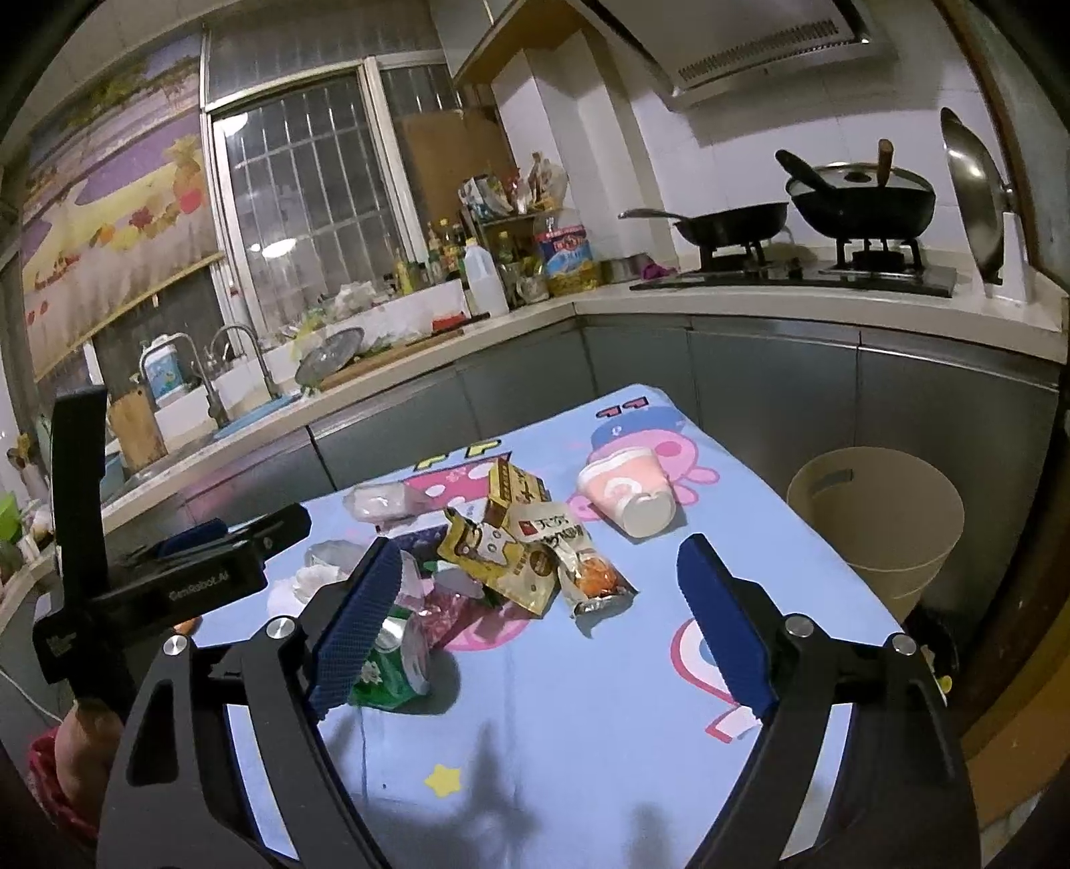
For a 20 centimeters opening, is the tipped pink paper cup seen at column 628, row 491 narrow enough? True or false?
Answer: true
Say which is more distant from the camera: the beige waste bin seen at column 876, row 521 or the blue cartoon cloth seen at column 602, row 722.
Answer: beige waste bin
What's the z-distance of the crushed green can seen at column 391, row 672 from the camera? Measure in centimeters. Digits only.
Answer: 24.6
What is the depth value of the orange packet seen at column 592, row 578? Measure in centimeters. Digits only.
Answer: 31.0
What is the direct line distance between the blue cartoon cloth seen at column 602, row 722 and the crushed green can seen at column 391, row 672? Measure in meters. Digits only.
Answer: 0.149
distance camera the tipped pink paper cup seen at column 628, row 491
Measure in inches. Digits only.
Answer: 14.1
